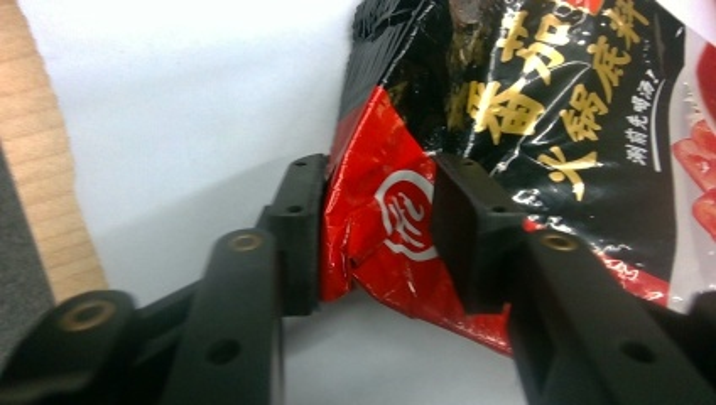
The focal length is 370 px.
[request] What is the Euclidean distance between point (303, 257) and the black-and-red hotpot-base packet at (526, 102)? (in m) A rough figure will do.
[reply] 0.07 m
[request] What distance is point (303, 257) from the camera at? (in m) A rough figure will do.
[reply] 0.08 m
[request] From the viewpoint of this shot, is the black-and-red hotpot-base packet at (526, 102) under 0.05 m away? (yes/no)
[reply] no
[request] What depth does the camera see point (596, 367) at? (in m) A rough figure will do.
[reply] 0.05 m
[request] Where along the depth axis is point (318, 378), counting from the camera? (in m) A rough figure will do.
[reply] 0.10 m
[request] How far is point (588, 113) from where the picture was taken? (in m) A rough figure will do.
[reply] 0.11 m
[request] Estimate the camera's range to point (233, 142). (in m) A rough figure will do.
[reply] 0.10 m
[request] How distant is point (233, 142) from point (350, 262)? (in m) A rough figure will do.
[reply] 0.05 m
